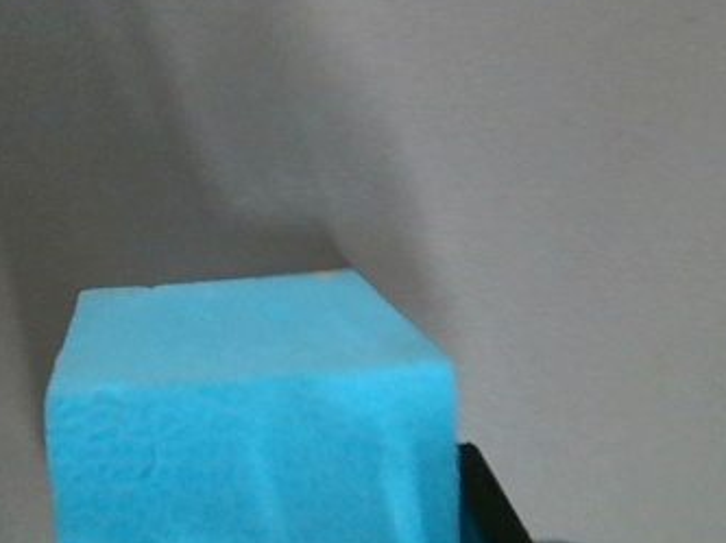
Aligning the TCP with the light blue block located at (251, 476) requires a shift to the right.
